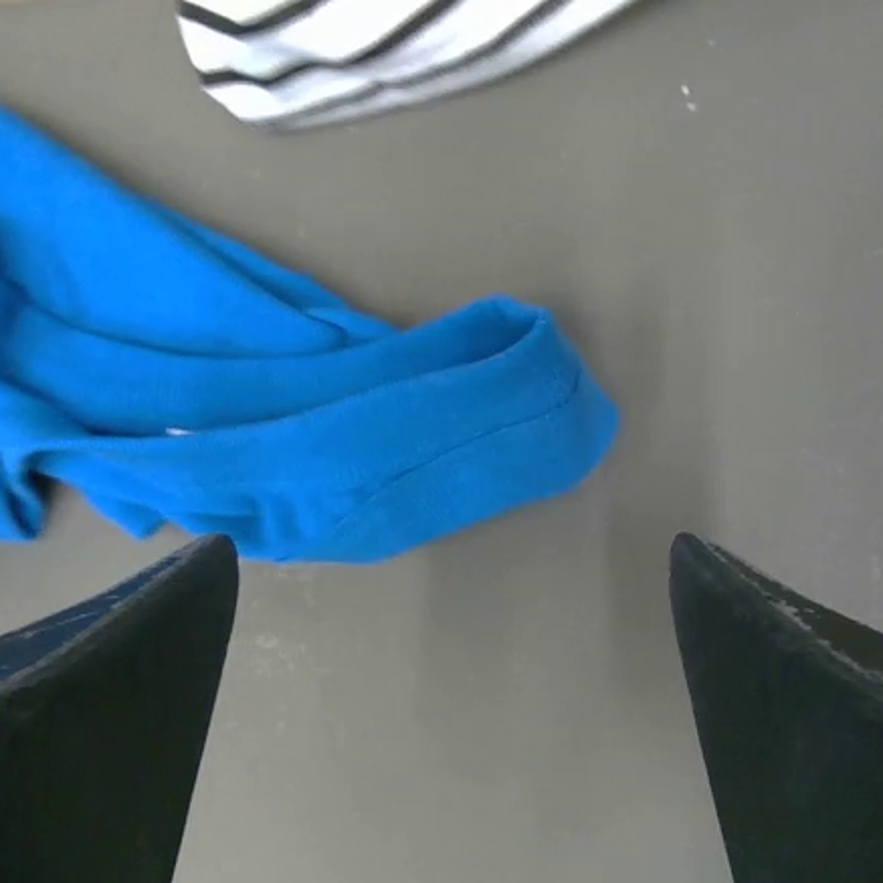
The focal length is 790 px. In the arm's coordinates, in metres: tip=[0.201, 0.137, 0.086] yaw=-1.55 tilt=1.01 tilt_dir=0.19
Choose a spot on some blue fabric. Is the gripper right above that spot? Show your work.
Blue fabric: at (31, 320)
Where the gripper would land: (529, 545)
Error right in the image ~ -0.151 m
Error up in the image ~ 0.068 m
Image right, in the arm's axes = (cos(yaw), sin(yaw)) = (cos(-1.55), sin(-1.55)) = (0.021, -1.000)
Image up, in the arm's axes = (-sin(yaw), cos(yaw)) = (1.000, 0.021)
Move = error right * image right + error up * image up = -0.151 * (0.021, -1.000) + 0.068 * (1.000, 0.021) = (0.065, 0.152) m
Target = tip + move = (0.201, 0.137) + (0.065, 0.152) = (0.266, 0.289) m
Distance to move = sqrt(0.065**2 + 0.152**2) = 0.165 m
Lined up (within 0.02 m)? 0.165 >= 0.02, so no
